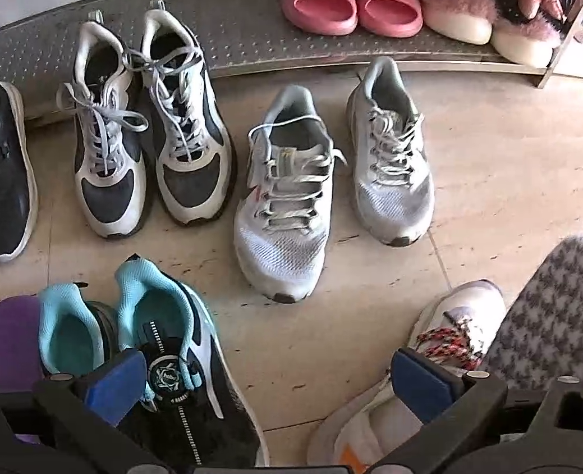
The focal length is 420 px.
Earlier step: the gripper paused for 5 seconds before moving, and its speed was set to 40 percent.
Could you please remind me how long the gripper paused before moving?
The gripper paused for 5 seconds.
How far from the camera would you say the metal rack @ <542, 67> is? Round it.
~0.57 m.
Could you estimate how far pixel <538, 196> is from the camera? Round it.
~0.52 m.
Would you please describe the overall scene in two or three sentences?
Several pairs of shoes are set out on a light brown floor, including grey and black-and-white sneakers with laces. Part of a grey rack holding more footwear runs along the top of the view. Two gripper fingers with blue pads reach in from the bottom edge.
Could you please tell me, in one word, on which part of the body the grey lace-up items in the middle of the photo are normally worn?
Feet
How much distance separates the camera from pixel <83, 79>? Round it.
~0.40 m.
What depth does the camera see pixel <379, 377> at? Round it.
~0.39 m.
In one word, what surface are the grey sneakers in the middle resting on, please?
Floor
